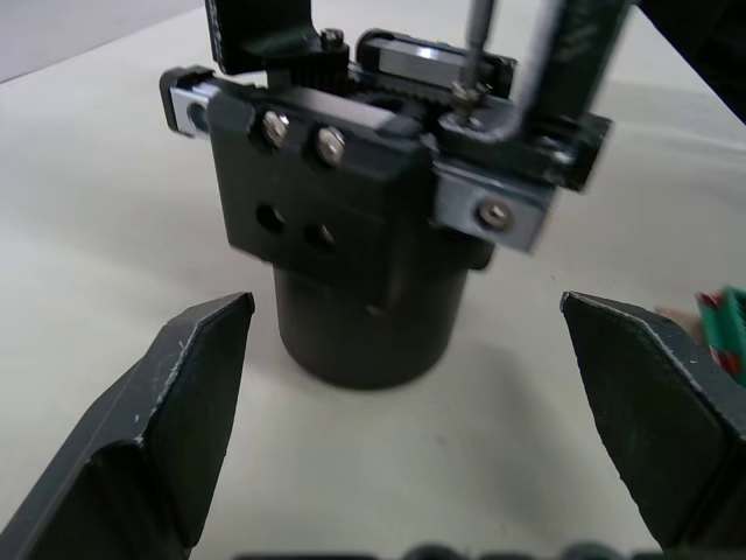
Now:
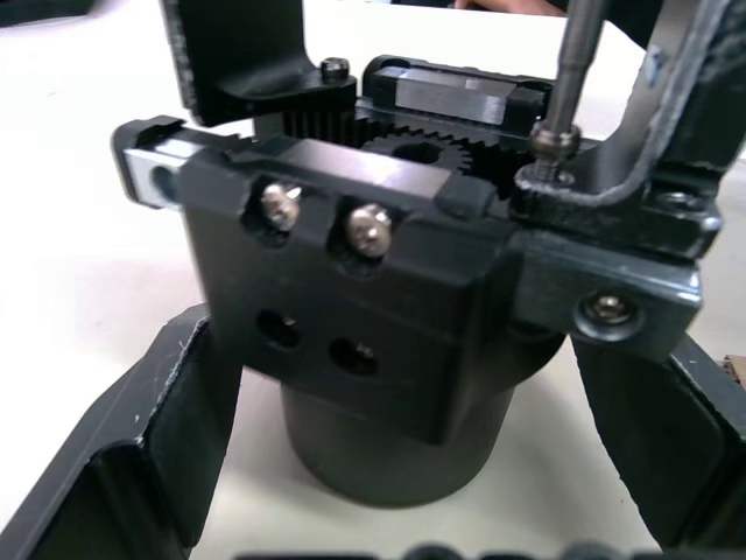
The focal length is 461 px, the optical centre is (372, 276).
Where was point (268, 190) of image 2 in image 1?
[267, 115]
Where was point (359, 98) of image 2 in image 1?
[351, 63]
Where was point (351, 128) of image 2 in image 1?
[342, 85]
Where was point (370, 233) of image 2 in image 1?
[330, 148]
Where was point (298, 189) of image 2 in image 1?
[286, 116]
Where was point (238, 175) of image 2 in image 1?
[248, 105]
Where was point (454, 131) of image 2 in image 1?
[418, 91]
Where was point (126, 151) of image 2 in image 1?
[170, 89]
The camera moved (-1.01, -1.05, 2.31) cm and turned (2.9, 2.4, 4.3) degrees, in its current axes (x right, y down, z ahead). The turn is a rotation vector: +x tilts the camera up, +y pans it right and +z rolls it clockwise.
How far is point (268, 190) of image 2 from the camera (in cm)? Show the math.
Same point in image 1: (267, 115)
Lens distortion: small
With the camera's turn undone = (267, 115) rotated by (-2.9, -2.4, -4.3) degrees = (237, 148)
Disparity in y = 148 - 190 = -42 px
Pixels from centre = 148 - 276 = -128 px
Depth = (focal length * move down - pixels from centre * move ahead) / disparity = (461 * (-1.05) - (-128) * 2.31) / (-42) = (-484.05 - (-295.68)) / (-42) = -188.37 / (-42) = 4.5 cm
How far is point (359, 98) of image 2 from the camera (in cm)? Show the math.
Same point in image 1: (351, 63)
Lens distortion: small
With the camera's turn undone = (351, 63) rotated by (-2.9, -2.4, -4.3) degrees = (317, 93)
Disparity in x = 317 - 359 = -42 px
Pixels from centre = 317 - 372 = -55 px
Depth = (focal length * move right - pixels from centre * move ahead) / disparity = (461 * (-1.01) - (-55) * 2.31) / (-42) = (-465.61 - (-127.05)) / (-42) = -338.56 / (-42) = 8.1 cm
